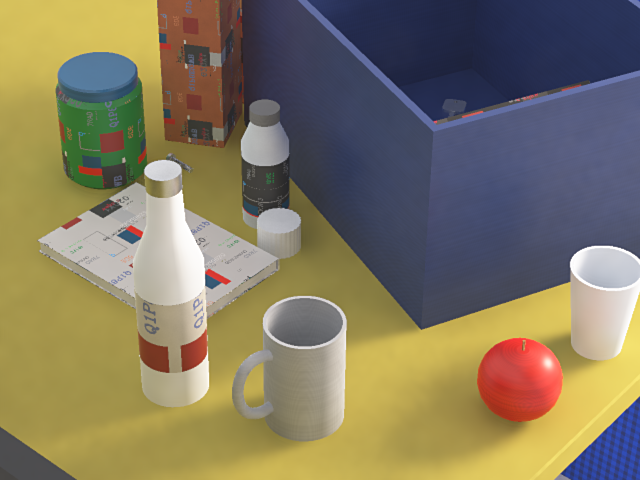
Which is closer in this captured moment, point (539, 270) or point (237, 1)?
point (539, 270)

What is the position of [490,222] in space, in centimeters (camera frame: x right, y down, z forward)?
(15.6, -1.6, 143.4)

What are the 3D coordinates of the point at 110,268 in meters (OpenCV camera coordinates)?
(-0.203, 0.028, 1.518)

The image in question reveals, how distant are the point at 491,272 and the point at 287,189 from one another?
238mm

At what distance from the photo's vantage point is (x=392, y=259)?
1.487 meters

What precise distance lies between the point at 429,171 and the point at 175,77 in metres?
0.414

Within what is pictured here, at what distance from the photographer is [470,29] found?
182.2cm

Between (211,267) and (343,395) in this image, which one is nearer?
(343,395)

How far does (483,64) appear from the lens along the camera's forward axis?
5.999ft

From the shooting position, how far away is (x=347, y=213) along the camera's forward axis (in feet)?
5.106

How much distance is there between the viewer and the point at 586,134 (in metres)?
1.428

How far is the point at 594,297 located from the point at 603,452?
939 mm

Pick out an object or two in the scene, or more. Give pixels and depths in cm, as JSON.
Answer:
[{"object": "jar", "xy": [101, 120], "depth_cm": 159.4}, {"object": "cap", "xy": [279, 232], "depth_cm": 154.0}]

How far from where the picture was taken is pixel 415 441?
1.350 meters

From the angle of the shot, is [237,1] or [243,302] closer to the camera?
[243,302]

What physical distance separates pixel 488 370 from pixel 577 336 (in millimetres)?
129

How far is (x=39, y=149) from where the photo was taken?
1712mm

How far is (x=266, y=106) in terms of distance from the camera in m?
1.539
